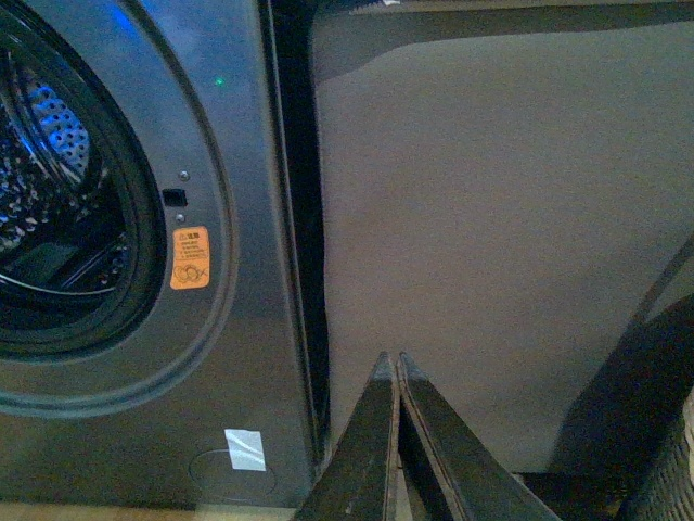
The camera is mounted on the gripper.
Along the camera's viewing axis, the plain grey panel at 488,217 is 32.0 centimeters out.
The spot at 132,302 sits 39.3 centimeters from the camera.
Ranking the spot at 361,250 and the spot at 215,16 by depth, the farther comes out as the spot at 361,250.
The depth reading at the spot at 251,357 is 39.5 centimeters.
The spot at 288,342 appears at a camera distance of 38.1 centimeters.
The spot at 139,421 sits 45.3 centimeters from the camera.
